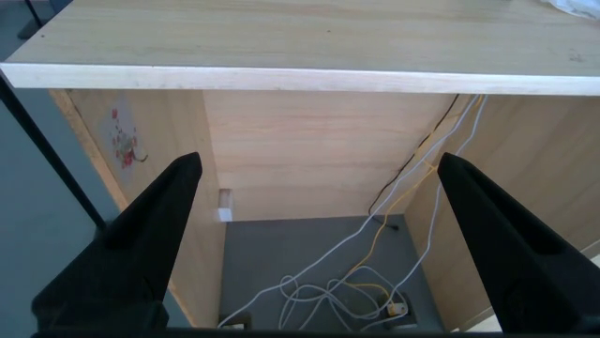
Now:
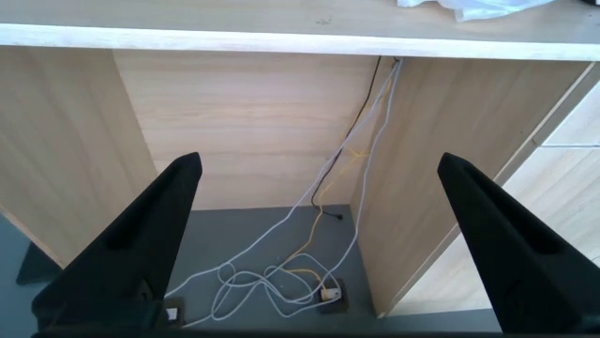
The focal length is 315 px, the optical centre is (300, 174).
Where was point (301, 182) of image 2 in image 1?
[361, 193]
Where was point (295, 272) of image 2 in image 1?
[360, 287]
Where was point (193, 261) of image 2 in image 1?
[254, 275]
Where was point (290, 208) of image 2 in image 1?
[345, 219]
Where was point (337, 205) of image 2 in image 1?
[393, 215]
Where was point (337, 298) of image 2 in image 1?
[405, 313]
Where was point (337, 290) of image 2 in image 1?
[404, 305]
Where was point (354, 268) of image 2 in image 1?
[416, 281]
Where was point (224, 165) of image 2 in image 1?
[288, 177]
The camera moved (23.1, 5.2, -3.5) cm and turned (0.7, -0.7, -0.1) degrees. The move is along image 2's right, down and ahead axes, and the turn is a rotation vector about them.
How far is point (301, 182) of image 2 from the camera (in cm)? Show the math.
Match in image 1: (361, 193)
Lens distortion: small
With the camera's turn undone = (361, 193) rotated by (-0.7, 0.7, 0.1) degrees = (365, 197)
Parallax in x = 365 − 301 = 64 px
Pixels from centre = 365 − 300 = 65 px
Depth = (focal length × move right − pixels from centre × move ahead) ÷ parallax = (315 × 23.1 − 65 × (-3.5)) ÷ 64 = (7276.5 − (-227.5)) ÷ 64 = 7504 ÷ 64 = 117.2 cm
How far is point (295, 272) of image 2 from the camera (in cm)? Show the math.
Match in image 1: (360, 287)
Lens distortion: small
With the camera's turn undone = (360, 287) rotated by (-0.7, 0.7, 0.1) degrees = (364, 292)
Parallax in x = 364 − 295 = 69 px
Pixels from centre = 364 − 300 = 64 px
Depth = (focal length × move right − pixels from centre × move ahead) ÷ parallax = (315 × 23.1 − 64 × (-3.5)) ÷ 69 = (7276.5 − (-224)) ÷ 69 = 7500.5 ÷ 69 = 108.7 cm
